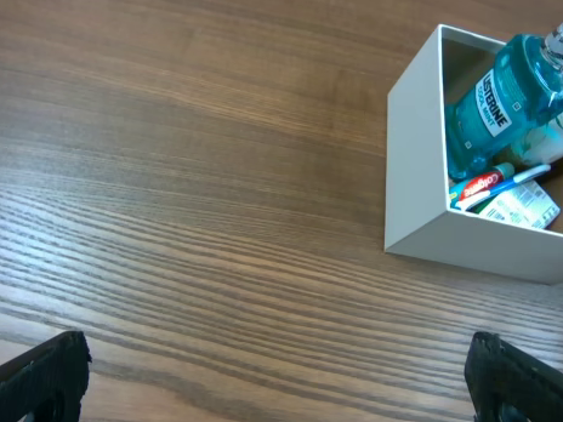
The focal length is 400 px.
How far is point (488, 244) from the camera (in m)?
0.316
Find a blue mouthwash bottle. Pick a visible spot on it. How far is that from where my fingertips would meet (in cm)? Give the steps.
Where the fingertips would meet: pixel (275, 351), depth ≈ 9.5 cm
Blue mouthwash bottle: pixel (517, 97), depth ≈ 30.9 cm
Ahead = object depth − fingertip depth = 30.9 − 9.5 = 21.4 cm
Right of the fingertips ≈ 18.9 cm
Down from the fingertips ≈ -12.4 cm
Distance = √(ahead² + right² + down²) = √(21.4² + 18.9² + (-12.4)²) = 31.1 cm
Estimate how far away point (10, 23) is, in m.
0.378
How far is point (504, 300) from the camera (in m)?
0.370
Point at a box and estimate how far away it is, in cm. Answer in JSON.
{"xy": [458, 245], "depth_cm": 32.5}
